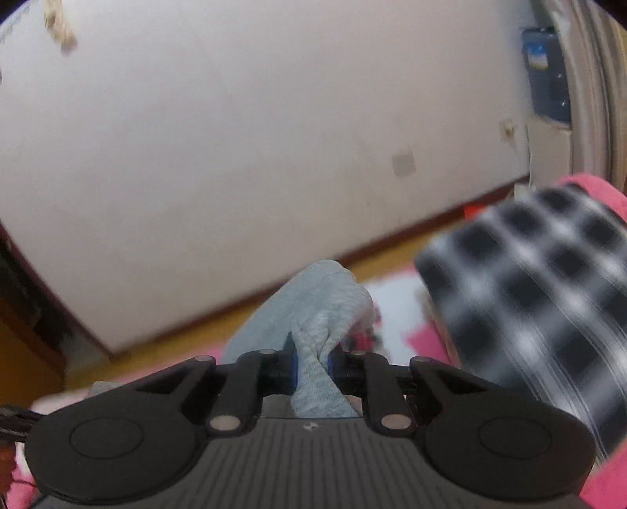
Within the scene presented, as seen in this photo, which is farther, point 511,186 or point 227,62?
point 511,186

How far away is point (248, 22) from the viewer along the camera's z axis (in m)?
0.599

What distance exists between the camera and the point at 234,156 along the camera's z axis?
33.39 inches

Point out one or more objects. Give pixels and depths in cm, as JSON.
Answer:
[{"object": "blanket", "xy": [426, 336], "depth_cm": 25.1}, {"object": "white wall", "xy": [234, 137], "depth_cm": 81.2}]

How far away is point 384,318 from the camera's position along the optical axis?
29.0 cm

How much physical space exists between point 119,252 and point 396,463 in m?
1.225

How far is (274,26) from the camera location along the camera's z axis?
2.034 ft

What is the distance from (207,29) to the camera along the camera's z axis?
1.921 ft

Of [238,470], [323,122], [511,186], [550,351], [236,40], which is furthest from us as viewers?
[511,186]

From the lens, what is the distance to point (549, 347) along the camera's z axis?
0.429ft

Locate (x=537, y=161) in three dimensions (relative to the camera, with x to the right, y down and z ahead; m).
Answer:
(0.908, -0.423, 0.861)

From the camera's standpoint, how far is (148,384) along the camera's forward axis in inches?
2.63

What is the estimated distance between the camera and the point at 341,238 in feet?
3.524

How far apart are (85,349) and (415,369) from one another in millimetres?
2033

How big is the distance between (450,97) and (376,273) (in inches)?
27.13

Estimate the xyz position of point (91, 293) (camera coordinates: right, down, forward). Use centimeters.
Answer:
(-104.6, 13.1, 108.3)

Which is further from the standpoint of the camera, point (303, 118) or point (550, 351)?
point (303, 118)

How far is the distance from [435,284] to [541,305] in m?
0.092
